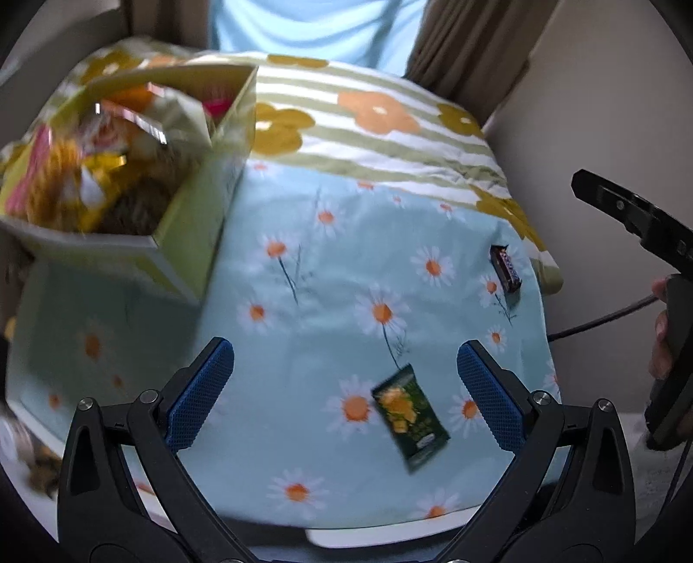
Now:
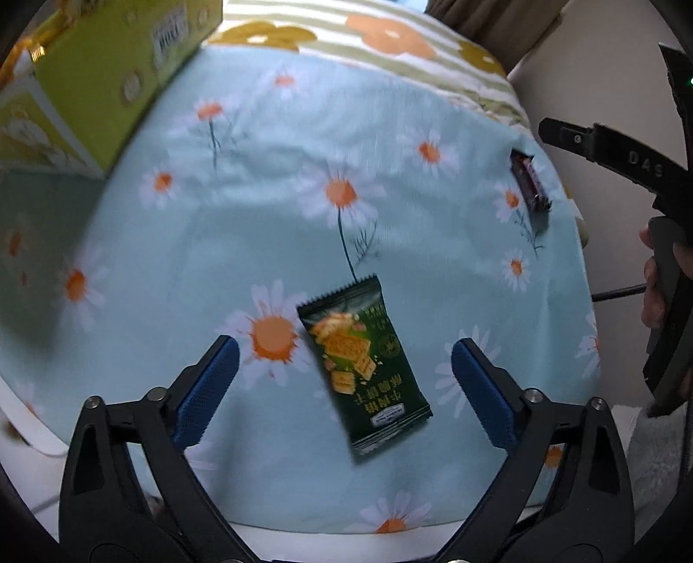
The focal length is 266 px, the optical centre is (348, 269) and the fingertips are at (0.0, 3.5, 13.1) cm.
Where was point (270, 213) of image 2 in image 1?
[341, 333]
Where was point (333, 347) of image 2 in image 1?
[392, 408]
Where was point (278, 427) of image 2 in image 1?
[364, 458]
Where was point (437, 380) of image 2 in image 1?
[450, 417]
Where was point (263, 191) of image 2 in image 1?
[334, 318]
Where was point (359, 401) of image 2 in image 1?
[409, 435]
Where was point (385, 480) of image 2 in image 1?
[429, 480]
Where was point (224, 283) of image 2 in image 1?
[322, 381]
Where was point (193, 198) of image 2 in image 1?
[286, 326]
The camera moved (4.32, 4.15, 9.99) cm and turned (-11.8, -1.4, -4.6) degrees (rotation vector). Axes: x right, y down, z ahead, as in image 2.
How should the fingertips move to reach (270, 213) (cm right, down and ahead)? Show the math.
Same point in image 1: (341, 333)
Lens distortion: small
With the camera's turn undone = (341, 333) rotated by (11.8, 1.4, 4.6) degrees = (345, 277)
Shift in x = 345 − 270 = 75 px
Pixels from centre = 345 − 348 = -3 px
Depth = (focal length × move right − pixels from centre × move ahead) ÷ shift = (266 × 4.32 − (-3) × 9.99) ÷ 75 = (1149.12 − (-29.97)) ÷ 75 = 1179.09 ÷ 75 = 15.7 cm
Right of the camera ≈ -4.8 cm
Down from the camera ≈ -3.4 cm
From the fingertips = (right, down, depth) − fingertips = (-4.8, -3.4, 15.7) − (0.0, 3.5, 13.1) = (-4.8, -6.9, 2.6) cm
Would the fingertips close on that exact spot? no
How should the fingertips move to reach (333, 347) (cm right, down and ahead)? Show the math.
Same point in image 1: (392, 408)
Lens distortion: too large to triangulate
Estimated depth ≈ 13.2 cm
Right of the camera = (x − centre x) × depth ÷ focal length = (333 − 348) × 13.2 ÷ 266 = -0.7 cm
Down from the camera = (y − centre y) × depth ÷ focal length = (347 − 269) × 13.2 ÷ 266 = 3.9 cm
From the fingertips = (right, down, depth) − fingertips = (-0.7, 3.9, 13.2) − (0.0, 3.5, 13.1) = (-0.7, 0.4, 0.1) cm
Would the fingertips close on that exact spot? yes
